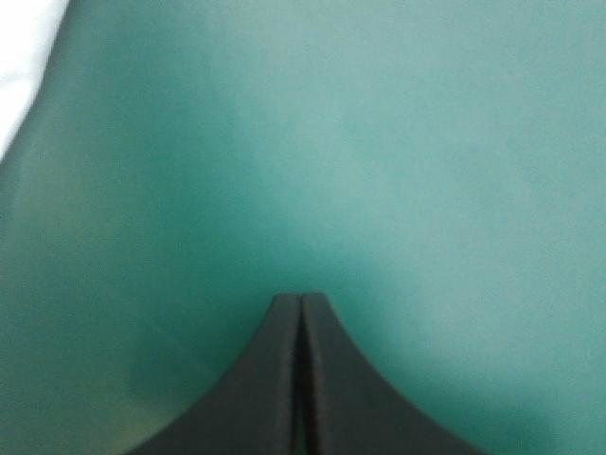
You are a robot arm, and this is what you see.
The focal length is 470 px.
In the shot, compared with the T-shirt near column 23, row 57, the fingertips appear lower.
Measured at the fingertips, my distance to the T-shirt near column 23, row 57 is 11.7 centimetres.
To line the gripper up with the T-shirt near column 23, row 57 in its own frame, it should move 8.5 centimetres left and 6.3 centimetres up.
